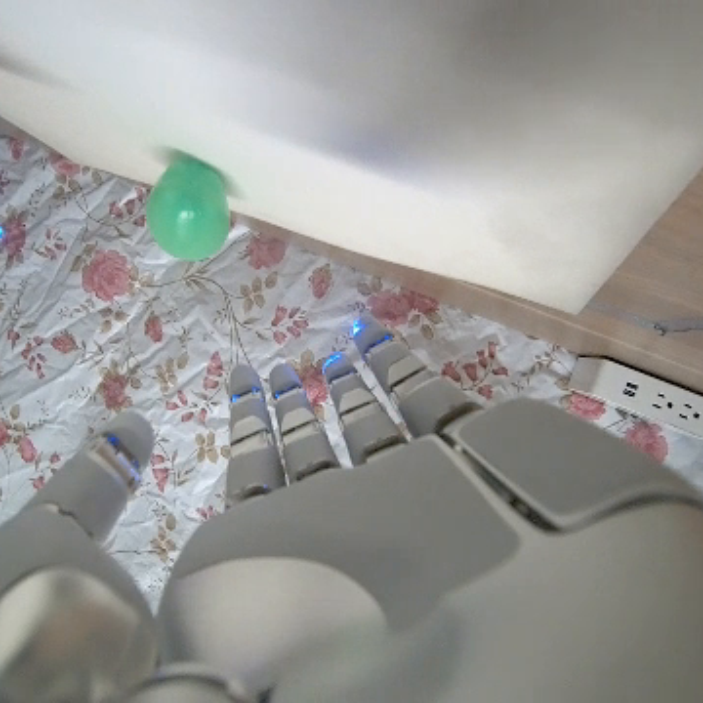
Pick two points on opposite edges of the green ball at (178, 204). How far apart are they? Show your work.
True span ≈ 6.3 cm
Endpoints: (150, 197), (230, 218)
Span in pixels = √((230 − 150)² + (218 − 197)²) = 83 px
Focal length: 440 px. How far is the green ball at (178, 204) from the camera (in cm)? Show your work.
Distance = focal length × true span ÷ span in pixels = 440 × 6.3 ÷ 83 = 33.4 cm
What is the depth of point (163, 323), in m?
0.696
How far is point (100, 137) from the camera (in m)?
0.402
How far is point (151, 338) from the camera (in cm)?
70.0
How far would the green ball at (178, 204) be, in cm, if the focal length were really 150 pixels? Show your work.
Distance = focal length × true span ÷ span in pixels = 150 × 6.3 ÷ 83 = 11.4 cm
